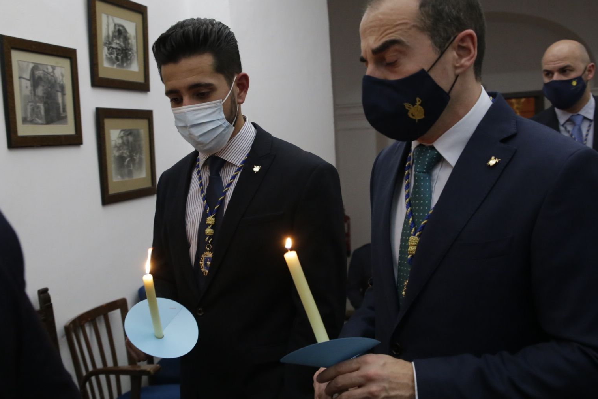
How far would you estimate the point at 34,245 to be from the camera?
108 inches

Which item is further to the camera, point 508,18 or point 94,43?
point 508,18

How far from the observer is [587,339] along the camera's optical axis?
1.06 meters

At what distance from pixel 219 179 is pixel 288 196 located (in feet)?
0.92

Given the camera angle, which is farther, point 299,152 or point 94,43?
point 94,43

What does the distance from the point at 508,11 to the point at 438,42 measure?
23.7 ft

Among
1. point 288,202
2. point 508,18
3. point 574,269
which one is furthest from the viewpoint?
point 508,18

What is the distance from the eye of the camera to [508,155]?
1.20 meters

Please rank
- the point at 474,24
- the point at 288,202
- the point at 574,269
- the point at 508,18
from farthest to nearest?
the point at 508,18
the point at 288,202
the point at 474,24
the point at 574,269

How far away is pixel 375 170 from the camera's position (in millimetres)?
1652

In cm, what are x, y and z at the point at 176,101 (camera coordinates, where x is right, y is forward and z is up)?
(-41, 203, 33)

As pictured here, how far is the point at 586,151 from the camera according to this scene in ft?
3.66

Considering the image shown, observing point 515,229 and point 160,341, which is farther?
point 160,341

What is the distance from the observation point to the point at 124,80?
3.37 metres

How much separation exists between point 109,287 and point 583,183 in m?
2.74

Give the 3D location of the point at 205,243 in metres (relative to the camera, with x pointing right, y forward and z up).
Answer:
(-0.29, 1.89, -0.14)

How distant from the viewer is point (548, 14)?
25.1 feet

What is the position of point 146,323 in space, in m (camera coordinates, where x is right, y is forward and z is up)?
(-0.36, 1.44, -0.29)

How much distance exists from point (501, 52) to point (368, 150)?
7.49 feet

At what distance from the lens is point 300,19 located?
15.4ft

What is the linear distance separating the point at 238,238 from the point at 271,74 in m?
2.62

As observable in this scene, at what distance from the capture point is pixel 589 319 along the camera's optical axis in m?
1.07

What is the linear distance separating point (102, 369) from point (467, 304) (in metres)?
2.22
